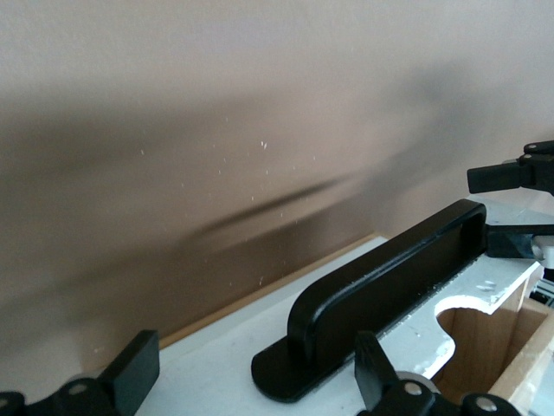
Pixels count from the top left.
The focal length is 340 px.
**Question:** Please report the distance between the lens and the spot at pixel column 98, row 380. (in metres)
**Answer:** Looks like 0.112 m.

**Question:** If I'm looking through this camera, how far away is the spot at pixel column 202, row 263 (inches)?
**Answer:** Depth: 11.6 in.

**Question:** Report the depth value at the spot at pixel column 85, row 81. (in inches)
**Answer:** The depth is 7.6 in.

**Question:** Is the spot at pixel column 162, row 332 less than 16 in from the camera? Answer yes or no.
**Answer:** yes

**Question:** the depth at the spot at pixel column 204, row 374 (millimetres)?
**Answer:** It's 189 mm away.

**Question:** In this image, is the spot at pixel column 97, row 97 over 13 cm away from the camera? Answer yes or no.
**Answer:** yes

